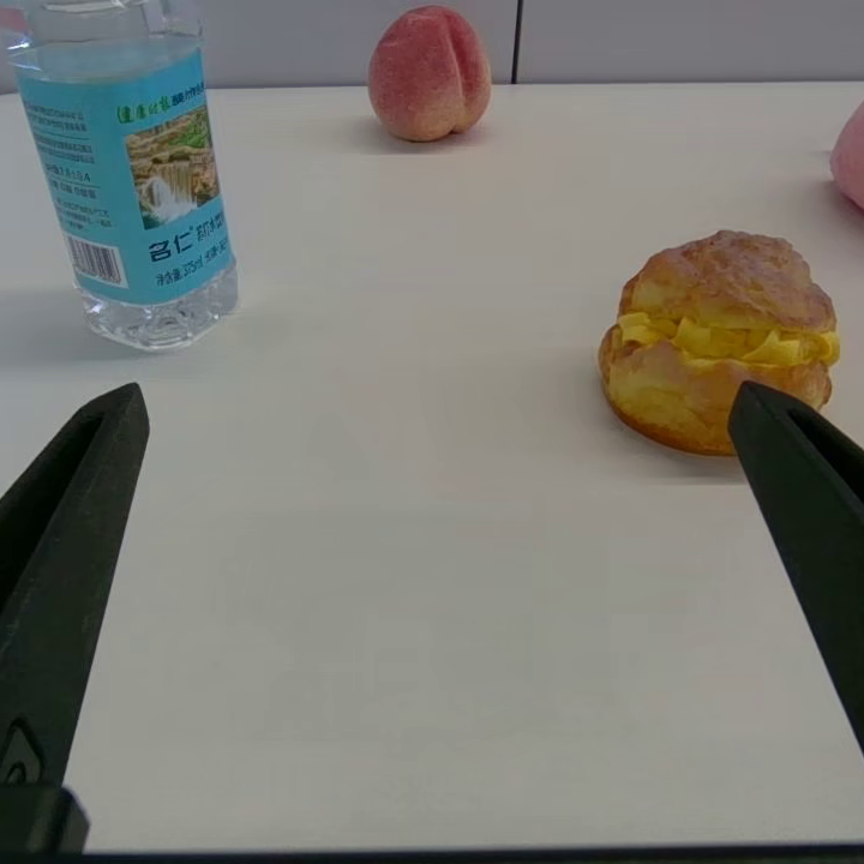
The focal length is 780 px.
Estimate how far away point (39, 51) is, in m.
0.247
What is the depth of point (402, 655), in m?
0.207
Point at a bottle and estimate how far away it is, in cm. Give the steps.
Location: (130, 181)
Opposite edges: (45, 180), (214, 155)
Size in pixels = √((214 - 45)² + (180 - 155)²) = 171 px
True size ≈ 6.2 cm
Depth = focal length · true size / size in pixels = 780 · 6.2 / 171 = 28.3 cm
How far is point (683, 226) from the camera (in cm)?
40.0
